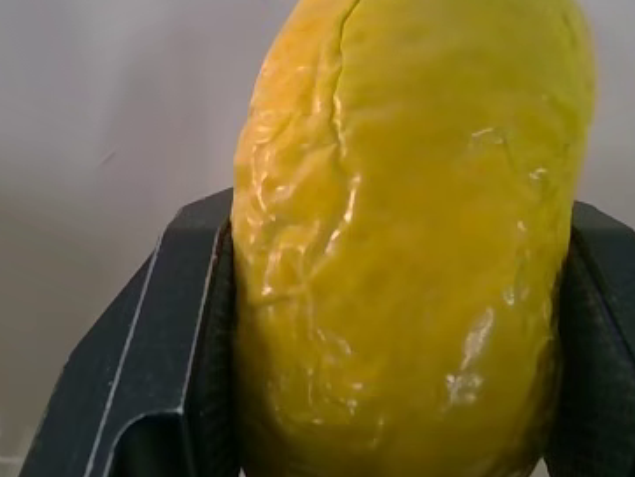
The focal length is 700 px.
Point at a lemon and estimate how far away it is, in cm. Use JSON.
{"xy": [407, 225], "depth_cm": 6.2}
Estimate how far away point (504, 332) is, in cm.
6.2
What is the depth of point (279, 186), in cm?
6.7
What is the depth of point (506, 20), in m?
0.073
